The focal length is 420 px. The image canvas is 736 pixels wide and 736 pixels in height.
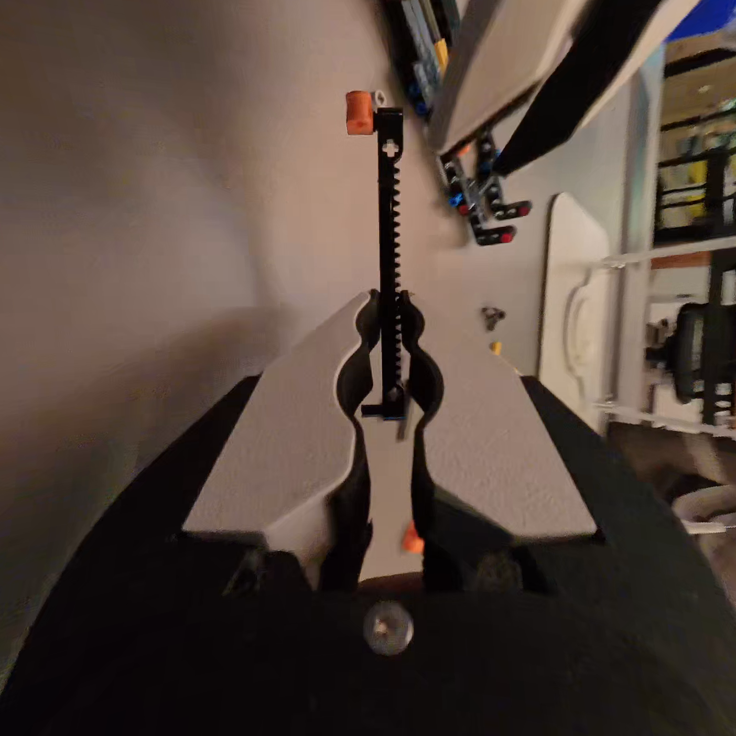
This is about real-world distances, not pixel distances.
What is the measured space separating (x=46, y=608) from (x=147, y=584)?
0.039 ft

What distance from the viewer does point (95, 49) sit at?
110mm

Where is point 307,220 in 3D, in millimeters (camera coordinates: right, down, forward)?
(-23, -59, 163)

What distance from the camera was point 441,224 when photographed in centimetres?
22.5

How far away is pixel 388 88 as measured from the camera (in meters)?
0.19

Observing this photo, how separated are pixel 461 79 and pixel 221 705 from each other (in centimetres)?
10.7

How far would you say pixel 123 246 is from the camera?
12.0 cm

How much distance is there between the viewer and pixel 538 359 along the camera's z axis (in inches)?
13.17

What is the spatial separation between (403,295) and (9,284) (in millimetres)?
99

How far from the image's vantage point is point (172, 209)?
128 millimetres

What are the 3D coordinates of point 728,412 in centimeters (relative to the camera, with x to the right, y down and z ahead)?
(126.9, 14.7, 142.1)

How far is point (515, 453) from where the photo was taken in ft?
0.25

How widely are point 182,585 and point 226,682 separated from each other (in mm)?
16

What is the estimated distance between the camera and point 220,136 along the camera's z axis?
0.14 meters

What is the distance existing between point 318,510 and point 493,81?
8.9cm

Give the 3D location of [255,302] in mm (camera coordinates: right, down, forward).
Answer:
(-39, -24, 151)

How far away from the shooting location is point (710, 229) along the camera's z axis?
5.247 ft
